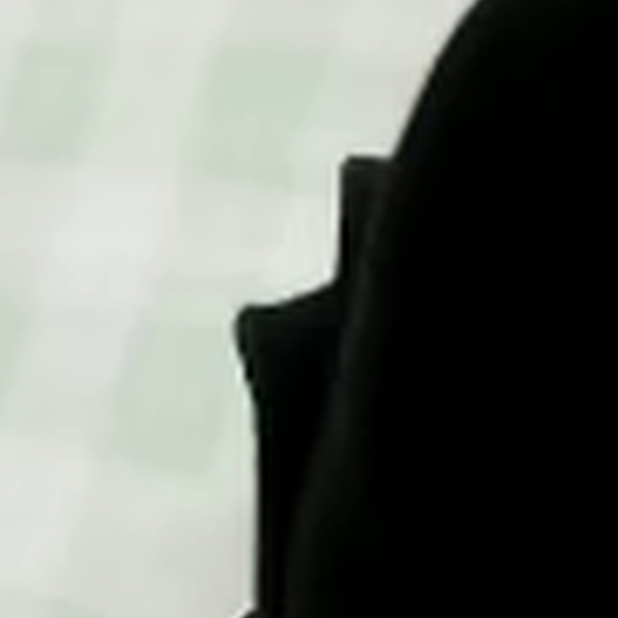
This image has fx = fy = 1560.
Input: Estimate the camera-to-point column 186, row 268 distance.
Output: 16.3 inches
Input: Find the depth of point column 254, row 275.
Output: 15.7 inches
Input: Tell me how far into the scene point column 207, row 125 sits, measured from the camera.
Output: 16.7 inches
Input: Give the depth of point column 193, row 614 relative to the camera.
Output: 14.9 inches
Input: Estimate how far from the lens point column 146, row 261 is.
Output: 16.7 inches
